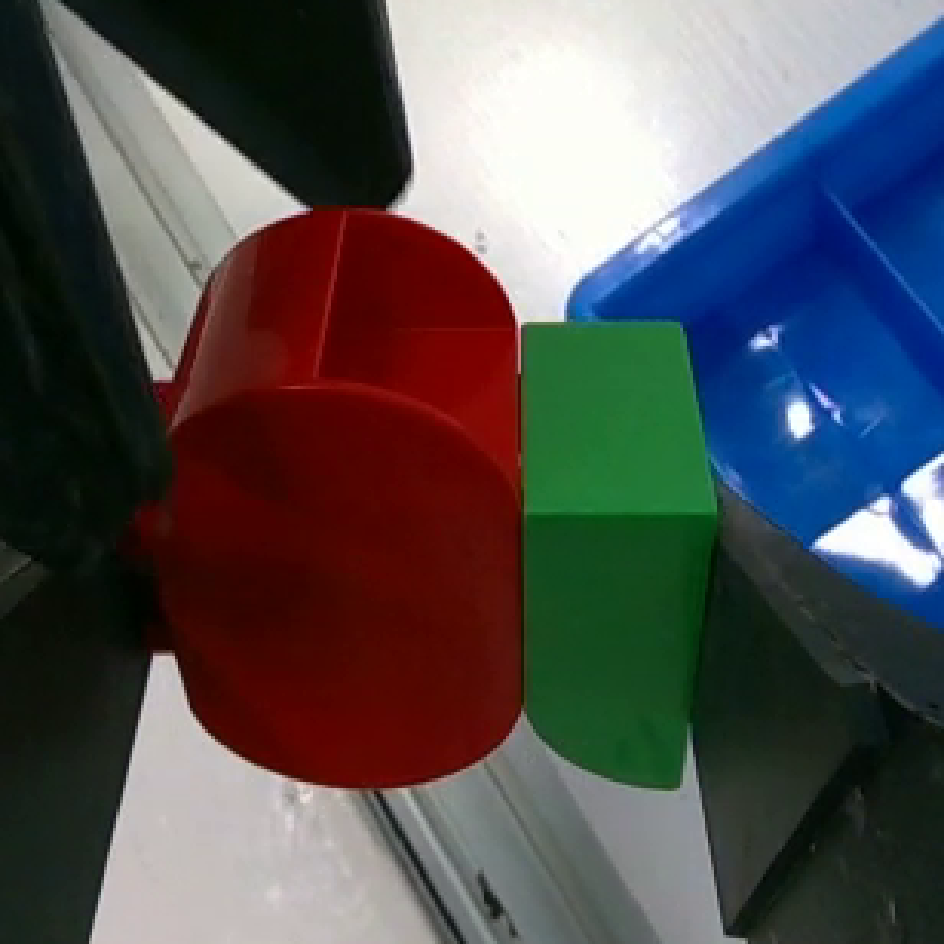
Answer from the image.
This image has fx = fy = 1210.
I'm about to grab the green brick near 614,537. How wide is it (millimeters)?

I'd say 19 millimeters.

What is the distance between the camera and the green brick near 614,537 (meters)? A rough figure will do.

Roughly 0.12 meters.

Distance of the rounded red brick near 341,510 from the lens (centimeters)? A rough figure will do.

Around 11 centimeters.

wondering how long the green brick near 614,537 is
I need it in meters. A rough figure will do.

Approximately 0.05 meters.

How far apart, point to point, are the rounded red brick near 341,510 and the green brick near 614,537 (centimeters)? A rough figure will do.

Estimated: 3 centimeters.

